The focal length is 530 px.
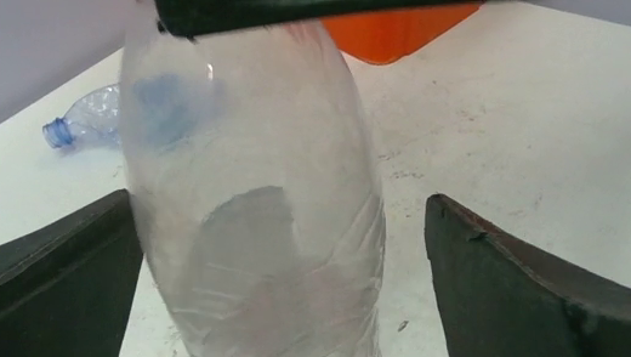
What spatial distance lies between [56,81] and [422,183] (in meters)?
0.51

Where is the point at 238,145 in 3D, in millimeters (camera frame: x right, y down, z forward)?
(-14, -6, 94)

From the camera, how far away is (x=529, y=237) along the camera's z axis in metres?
0.46

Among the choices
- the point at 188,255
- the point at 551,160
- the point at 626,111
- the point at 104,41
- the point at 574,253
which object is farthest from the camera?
the point at 104,41

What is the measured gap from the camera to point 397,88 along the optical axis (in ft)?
2.01

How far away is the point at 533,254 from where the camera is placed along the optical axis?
0.10m

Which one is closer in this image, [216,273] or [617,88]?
[216,273]

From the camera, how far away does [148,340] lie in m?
0.42

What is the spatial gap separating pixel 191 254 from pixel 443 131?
0.48 meters

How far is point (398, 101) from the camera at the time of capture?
595 mm

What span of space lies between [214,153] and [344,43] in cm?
59.2

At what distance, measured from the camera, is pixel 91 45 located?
0.71 metres

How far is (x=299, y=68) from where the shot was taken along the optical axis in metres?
0.09

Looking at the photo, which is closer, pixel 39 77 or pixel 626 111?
pixel 626 111

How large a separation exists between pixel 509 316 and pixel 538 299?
13mm

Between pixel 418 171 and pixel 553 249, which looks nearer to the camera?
pixel 553 249

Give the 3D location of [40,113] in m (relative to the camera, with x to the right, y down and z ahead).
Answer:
(-0.346, -0.082, 0.643)

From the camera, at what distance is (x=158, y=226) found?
107 mm

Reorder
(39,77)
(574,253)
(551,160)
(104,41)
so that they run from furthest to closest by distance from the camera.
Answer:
(104,41) → (39,77) → (551,160) → (574,253)

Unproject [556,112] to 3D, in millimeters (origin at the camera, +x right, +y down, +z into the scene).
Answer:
(256, -71, 561)

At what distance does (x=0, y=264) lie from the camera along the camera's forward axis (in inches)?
3.52

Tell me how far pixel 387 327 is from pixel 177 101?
13.98 inches
